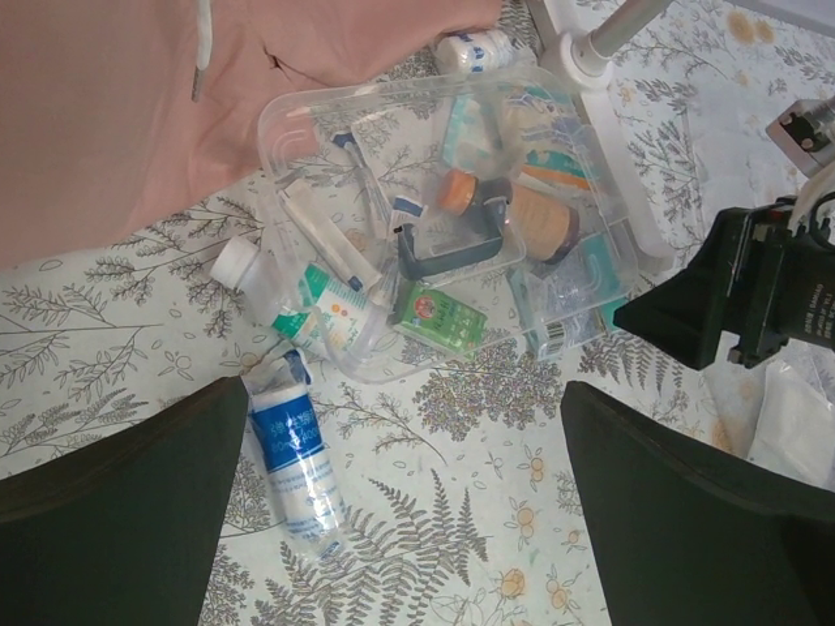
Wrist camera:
The green packet at (440, 320): still ahead of the fingertips after they advance 40 cm in the direction they face?
Answer: No.
is the brown bottle at (547, 221) left of the jaws
Answer: No.
If I wanted my jaws lined up with the white bottle at (355, 320), how far would I slide sideways?
Answer: 3.1 cm to the left.
Question for the scene: gripper goes 9 cm ahead in its facing direction — is the brown bottle at (547, 221) still beyond it?
Answer: Yes.
Determine if the end effector, advanced 7 cm along its pointing direction, would still be short of the white bottle at (355, 320).
Answer: Yes.
